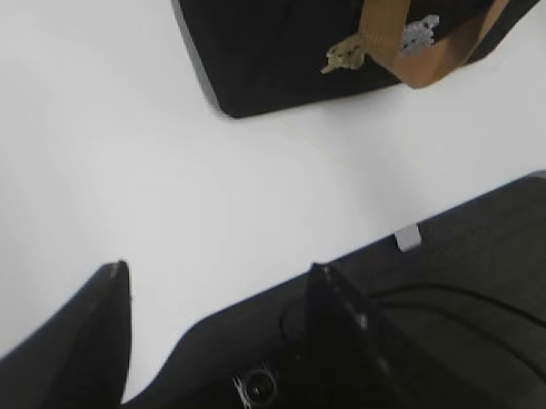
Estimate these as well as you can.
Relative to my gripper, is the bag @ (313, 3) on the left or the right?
right
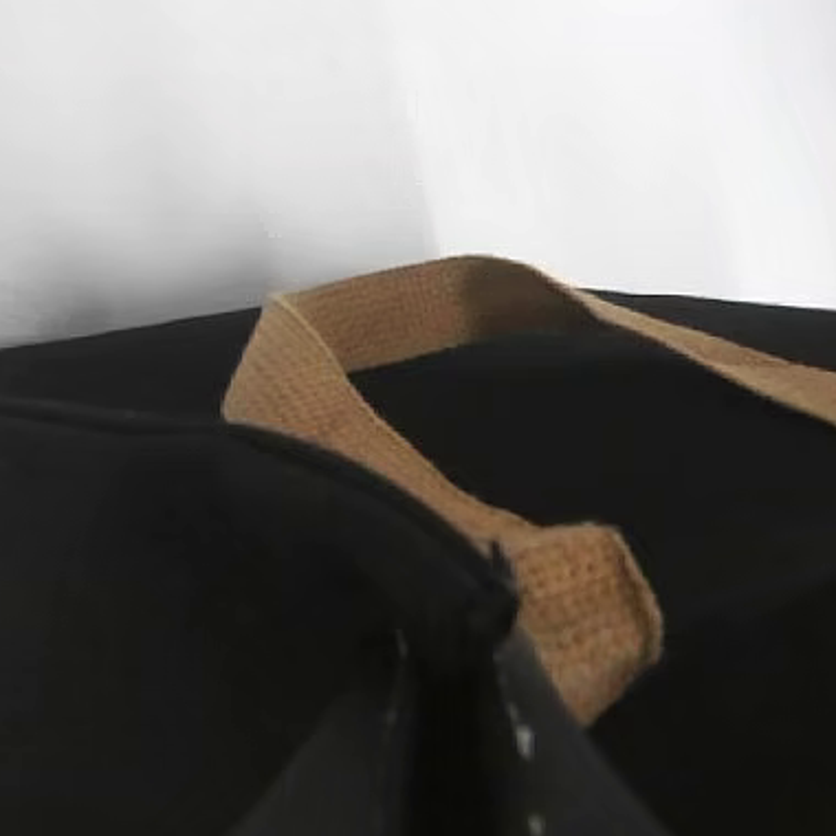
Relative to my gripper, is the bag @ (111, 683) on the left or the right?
left
